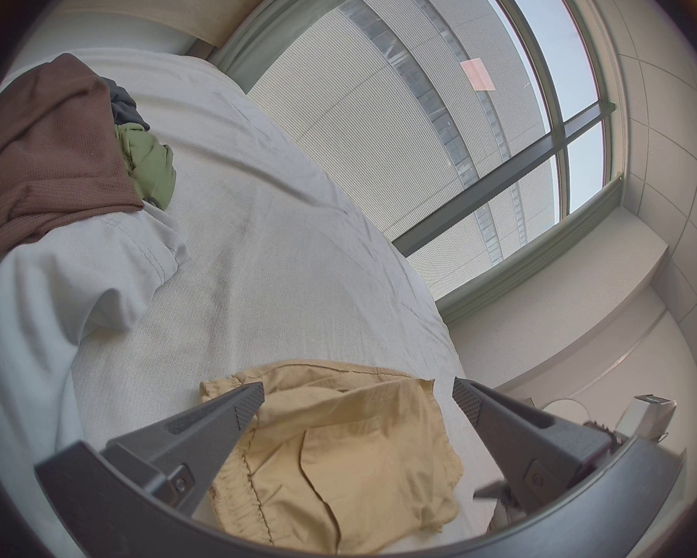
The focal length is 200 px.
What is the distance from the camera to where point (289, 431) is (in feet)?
0.45

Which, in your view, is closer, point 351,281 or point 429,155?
point 351,281

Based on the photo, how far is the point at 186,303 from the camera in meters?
0.15

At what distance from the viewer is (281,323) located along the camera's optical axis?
0.761ft

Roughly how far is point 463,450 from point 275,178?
2.748 ft

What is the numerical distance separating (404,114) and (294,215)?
3.400ft

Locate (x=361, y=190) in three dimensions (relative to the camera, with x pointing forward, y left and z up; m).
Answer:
(1.185, -0.075, 0.545)

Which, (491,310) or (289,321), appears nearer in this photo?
(289,321)

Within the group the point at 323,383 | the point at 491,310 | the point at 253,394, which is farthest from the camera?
the point at 491,310

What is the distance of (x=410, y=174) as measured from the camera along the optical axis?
1165mm

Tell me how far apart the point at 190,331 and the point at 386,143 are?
125.6cm

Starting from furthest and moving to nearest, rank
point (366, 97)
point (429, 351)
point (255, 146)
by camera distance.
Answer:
point (366, 97) → point (429, 351) → point (255, 146)

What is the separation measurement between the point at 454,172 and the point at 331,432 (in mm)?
1523

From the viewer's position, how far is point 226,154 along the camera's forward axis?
1.008 ft

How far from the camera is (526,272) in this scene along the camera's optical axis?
1559 millimetres

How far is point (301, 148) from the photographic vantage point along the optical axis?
2.528 ft

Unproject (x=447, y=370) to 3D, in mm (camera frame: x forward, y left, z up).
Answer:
(695, -385, -357)

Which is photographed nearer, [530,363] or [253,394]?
[253,394]

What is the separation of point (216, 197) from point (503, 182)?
1595mm

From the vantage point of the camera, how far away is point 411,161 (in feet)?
3.65

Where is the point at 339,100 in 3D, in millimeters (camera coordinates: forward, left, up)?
(845, 49, 926)

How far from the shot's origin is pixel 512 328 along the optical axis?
1535 millimetres
